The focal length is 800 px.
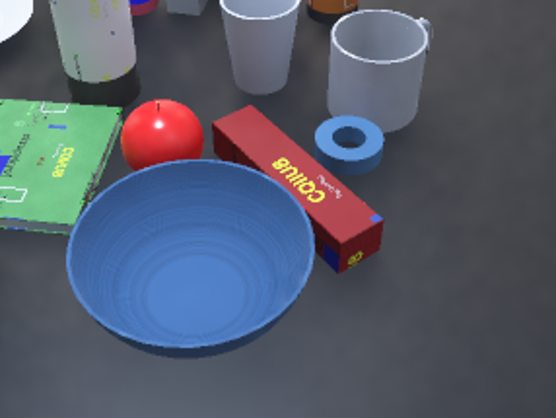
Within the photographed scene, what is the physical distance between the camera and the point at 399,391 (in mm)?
595

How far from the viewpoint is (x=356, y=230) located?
25.65 inches

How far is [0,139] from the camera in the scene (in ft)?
2.508

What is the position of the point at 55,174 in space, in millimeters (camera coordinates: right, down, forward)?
(-208, -33, 730)

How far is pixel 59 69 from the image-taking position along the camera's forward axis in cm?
86.9

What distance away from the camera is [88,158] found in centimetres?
74.5

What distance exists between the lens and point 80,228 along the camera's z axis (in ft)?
2.029

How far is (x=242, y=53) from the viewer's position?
0.797m

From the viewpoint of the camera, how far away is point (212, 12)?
948 mm

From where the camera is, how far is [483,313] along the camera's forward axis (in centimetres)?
64.4
